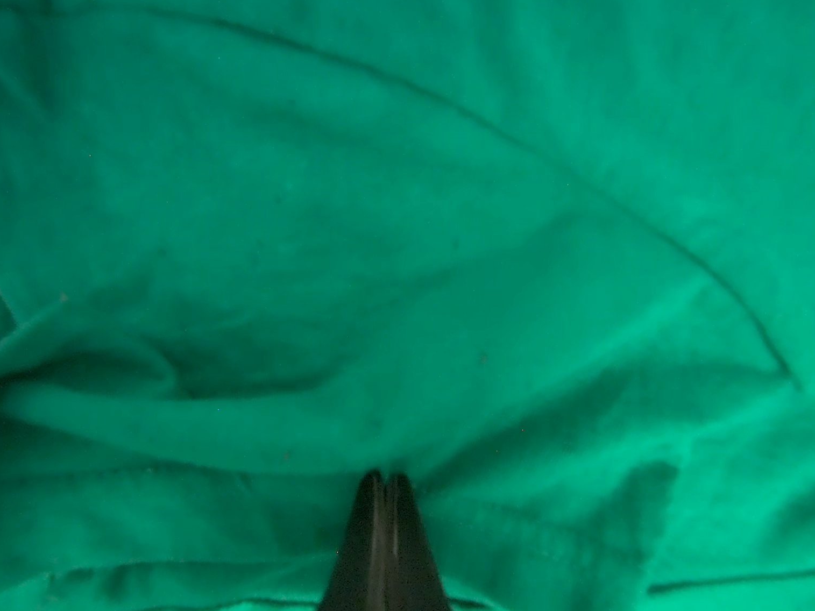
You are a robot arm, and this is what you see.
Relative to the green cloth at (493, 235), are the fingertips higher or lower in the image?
Lower.

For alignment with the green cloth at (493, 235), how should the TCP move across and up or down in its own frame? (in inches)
1.0 inches right / 2.4 inches up.

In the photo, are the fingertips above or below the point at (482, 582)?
Above.

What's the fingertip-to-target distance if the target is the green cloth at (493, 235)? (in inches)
2.7 inches.

